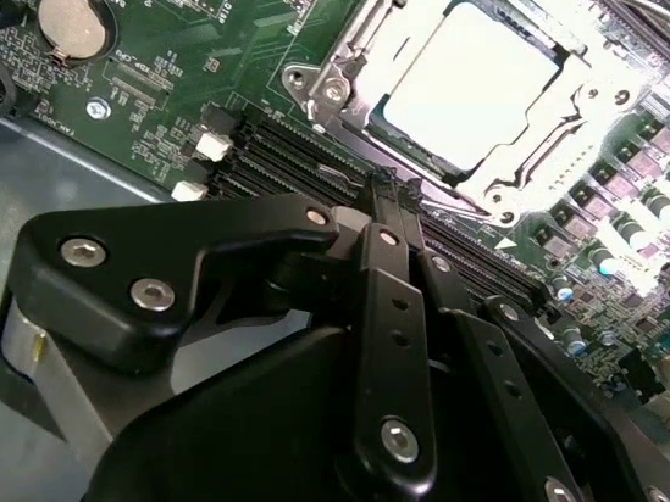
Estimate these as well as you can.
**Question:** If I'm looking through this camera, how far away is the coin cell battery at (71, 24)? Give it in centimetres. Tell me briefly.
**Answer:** Roughly 14.7 centimetres.

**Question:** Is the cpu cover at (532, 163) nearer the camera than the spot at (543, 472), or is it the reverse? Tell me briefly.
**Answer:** That's the spot at (543, 472).

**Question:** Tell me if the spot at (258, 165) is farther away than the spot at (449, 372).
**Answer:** Yes

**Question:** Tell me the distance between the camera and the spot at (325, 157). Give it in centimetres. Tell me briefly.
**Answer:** 17.2 centimetres from the camera.

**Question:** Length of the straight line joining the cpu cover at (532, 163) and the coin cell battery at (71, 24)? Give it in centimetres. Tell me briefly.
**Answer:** approx 15.6 centimetres

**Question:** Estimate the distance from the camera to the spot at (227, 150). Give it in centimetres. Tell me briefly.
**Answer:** 15.7 centimetres, roughly.

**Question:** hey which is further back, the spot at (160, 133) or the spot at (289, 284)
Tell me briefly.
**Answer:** I think the spot at (160, 133).

